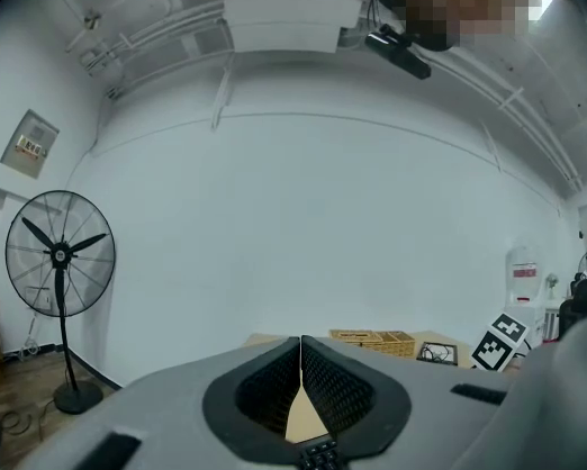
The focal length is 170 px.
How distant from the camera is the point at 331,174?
93.6cm

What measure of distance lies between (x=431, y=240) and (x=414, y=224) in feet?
0.484

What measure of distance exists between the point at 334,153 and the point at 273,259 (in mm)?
716

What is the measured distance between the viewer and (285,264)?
2.681 ft

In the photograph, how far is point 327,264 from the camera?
0.817 metres

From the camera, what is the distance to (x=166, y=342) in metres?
0.716

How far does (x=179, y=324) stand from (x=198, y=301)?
0.608 ft

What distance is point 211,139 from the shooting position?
100.6 centimetres

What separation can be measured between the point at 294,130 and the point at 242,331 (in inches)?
47.13

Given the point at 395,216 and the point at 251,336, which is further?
the point at 395,216

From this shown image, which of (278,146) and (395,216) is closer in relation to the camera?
(395,216)

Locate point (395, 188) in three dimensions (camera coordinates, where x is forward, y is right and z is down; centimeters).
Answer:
(92.4, 60.4, -28.9)

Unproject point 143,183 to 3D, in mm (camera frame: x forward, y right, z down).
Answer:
(945, -1033, -380)

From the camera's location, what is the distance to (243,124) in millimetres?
1033

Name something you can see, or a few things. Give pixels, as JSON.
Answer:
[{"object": "standing fan", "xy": [60, 256]}]

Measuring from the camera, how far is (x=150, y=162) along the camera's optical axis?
0.985 metres

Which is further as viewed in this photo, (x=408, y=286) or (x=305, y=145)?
(x=305, y=145)

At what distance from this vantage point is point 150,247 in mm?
842
